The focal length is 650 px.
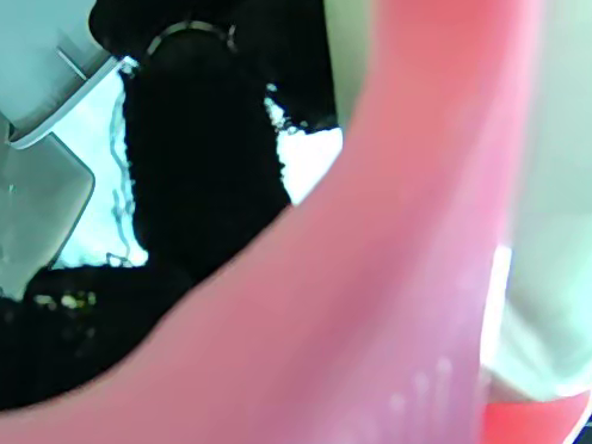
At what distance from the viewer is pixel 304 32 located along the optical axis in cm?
9.4

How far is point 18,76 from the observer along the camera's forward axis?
0.919 feet

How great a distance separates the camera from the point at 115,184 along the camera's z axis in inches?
21.14

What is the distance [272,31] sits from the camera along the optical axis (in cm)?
9.4

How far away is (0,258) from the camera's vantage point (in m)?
0.457

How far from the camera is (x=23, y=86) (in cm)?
28.2

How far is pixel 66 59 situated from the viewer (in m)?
0.278
